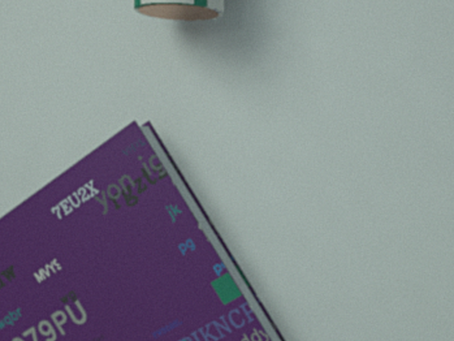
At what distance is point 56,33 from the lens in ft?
0.808

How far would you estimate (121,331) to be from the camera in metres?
0.233

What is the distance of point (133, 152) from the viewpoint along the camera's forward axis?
0.737 feet

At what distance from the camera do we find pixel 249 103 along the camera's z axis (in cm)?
22.2

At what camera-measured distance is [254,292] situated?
0.744 ft

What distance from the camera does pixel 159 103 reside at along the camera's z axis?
23.4cm

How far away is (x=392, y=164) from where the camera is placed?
8.14 inches

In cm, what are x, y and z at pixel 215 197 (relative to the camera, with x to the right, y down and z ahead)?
(-0.5, 1.1, 23.0)

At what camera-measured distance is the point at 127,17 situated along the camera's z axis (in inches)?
9.28

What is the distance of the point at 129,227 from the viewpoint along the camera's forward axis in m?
0.228
